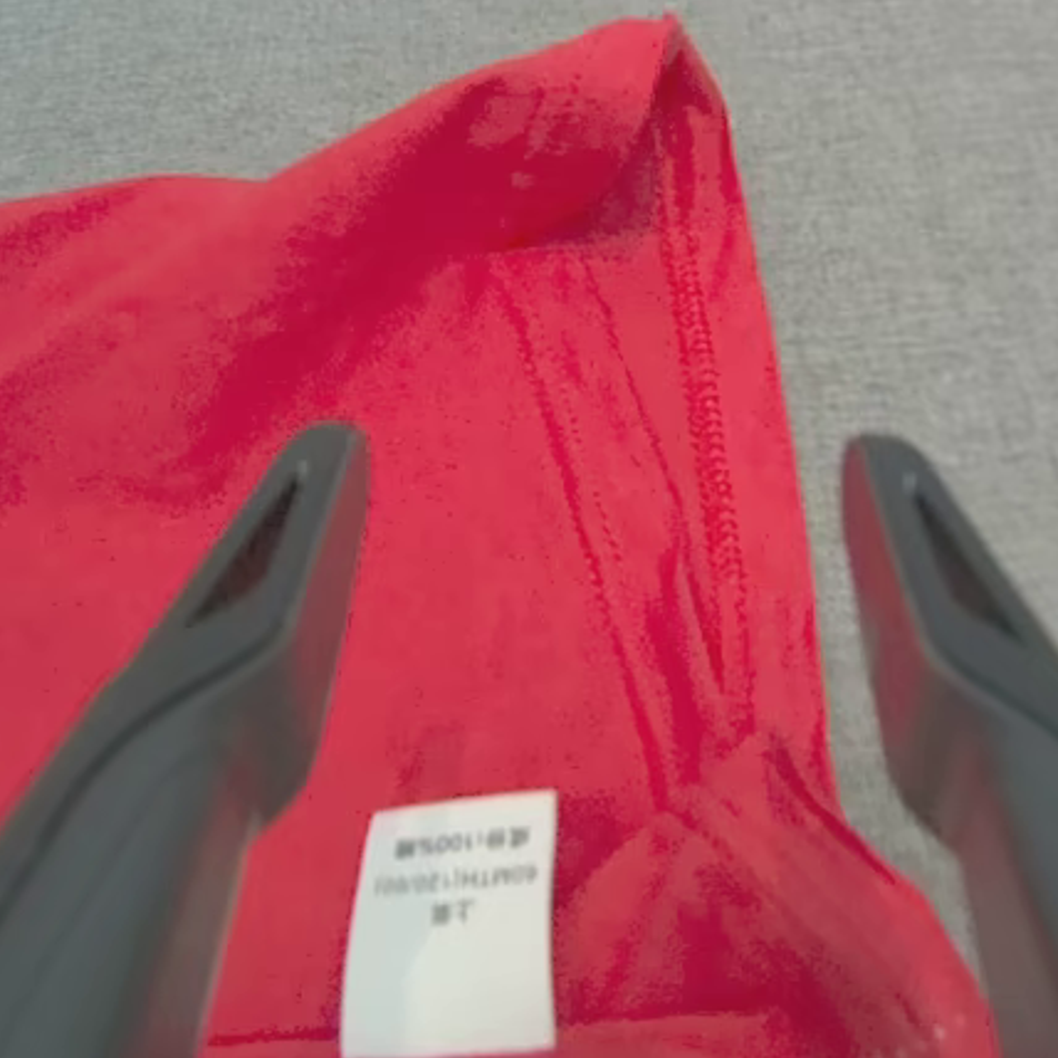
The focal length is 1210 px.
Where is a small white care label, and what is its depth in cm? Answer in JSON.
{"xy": [453, 950], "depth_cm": 14.7}
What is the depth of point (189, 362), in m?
0.21
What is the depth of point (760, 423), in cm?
20.3
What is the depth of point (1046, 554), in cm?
19.4
